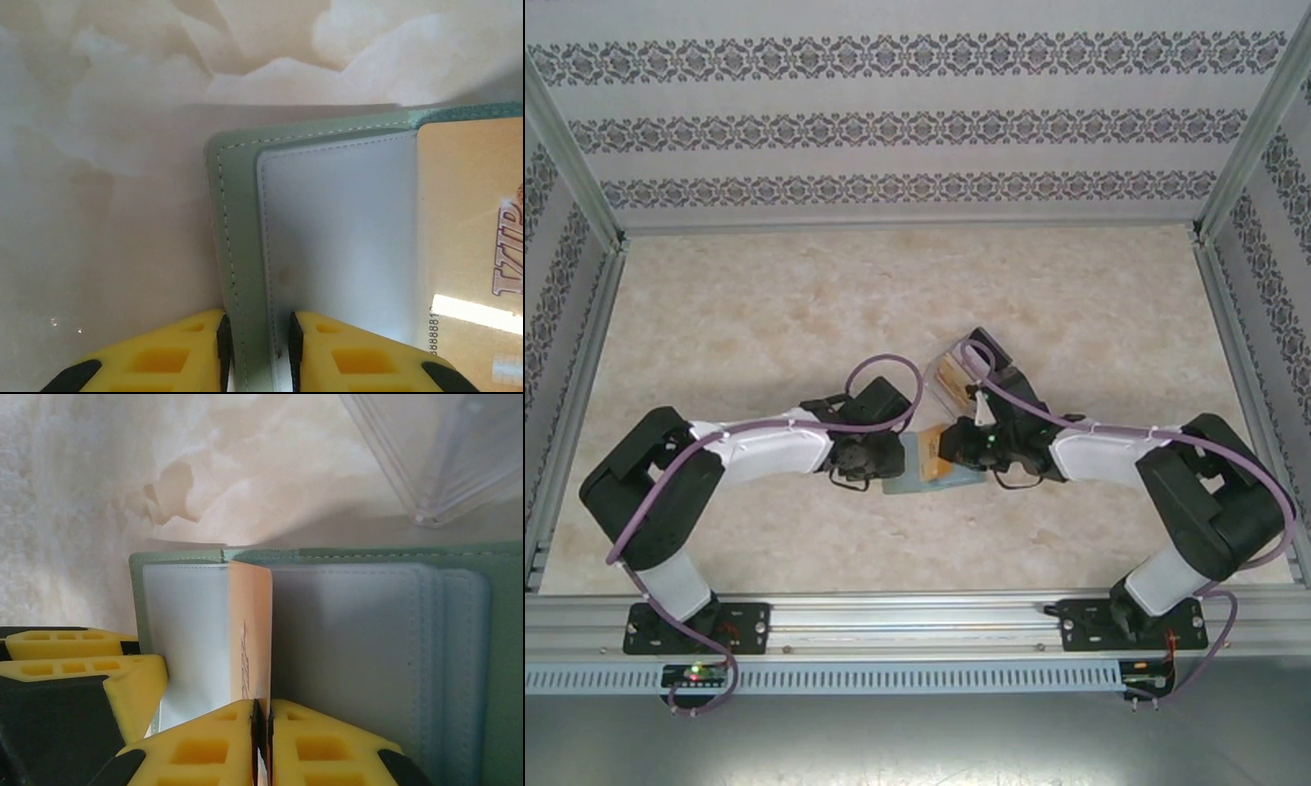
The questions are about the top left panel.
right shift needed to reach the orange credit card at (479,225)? yes
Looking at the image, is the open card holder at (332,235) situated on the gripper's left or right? Right!
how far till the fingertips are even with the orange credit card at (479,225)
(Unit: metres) That'd be 0.014m.
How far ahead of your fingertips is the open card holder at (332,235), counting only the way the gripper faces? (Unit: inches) Roughly 0.5in.
